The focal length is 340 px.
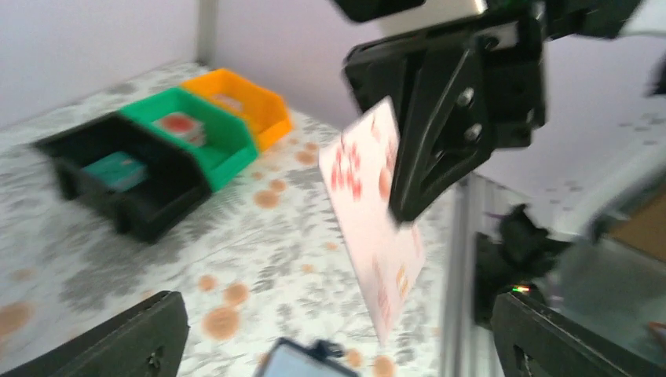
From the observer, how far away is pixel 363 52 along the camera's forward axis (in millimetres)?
186

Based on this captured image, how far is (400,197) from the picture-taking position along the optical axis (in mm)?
137

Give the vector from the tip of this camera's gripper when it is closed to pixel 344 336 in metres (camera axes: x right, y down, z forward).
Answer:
(0.011, 0.153, 0.332)

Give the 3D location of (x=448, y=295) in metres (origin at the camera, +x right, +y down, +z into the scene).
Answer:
(0.177, 0.167, 0.524)

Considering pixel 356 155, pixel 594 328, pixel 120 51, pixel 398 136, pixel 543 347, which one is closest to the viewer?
pixel 543 347

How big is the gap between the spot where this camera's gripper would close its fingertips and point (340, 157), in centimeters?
4.7

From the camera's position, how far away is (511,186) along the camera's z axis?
80.2 cm

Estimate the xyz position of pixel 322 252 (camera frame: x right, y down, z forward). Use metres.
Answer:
(-0.018, 0.098, 0.514)

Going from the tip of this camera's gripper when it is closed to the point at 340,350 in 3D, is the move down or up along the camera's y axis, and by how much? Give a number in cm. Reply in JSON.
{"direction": "down", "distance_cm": 16.4}

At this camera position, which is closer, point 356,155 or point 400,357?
point 356,155

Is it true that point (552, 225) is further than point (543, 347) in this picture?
Yes

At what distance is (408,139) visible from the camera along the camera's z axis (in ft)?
0.465

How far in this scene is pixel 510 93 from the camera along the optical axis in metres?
0.167

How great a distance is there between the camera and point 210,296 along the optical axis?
0.415 m

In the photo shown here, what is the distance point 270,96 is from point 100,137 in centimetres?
29.4

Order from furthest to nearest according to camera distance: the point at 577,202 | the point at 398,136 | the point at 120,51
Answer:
1. the point at 120,51
2. the point at 577,202
3. the point at 398,136

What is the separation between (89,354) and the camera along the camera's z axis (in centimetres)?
6.1

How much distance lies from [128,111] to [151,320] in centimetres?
51.7

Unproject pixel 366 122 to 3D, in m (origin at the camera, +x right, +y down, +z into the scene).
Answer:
(0.012, -0.023, 0.123)

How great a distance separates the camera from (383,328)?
0.429 feet

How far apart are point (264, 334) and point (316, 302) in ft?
0.266

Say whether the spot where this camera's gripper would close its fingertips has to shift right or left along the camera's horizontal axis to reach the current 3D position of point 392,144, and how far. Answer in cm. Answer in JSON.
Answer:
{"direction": "right", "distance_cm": 2.2}

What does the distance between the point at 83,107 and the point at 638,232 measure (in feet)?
3.766

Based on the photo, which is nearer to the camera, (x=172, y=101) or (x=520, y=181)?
(x=172, y=101)

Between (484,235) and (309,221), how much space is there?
34.1 centimetres

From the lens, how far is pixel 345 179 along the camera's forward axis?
112 mm

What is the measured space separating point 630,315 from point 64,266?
0.879m
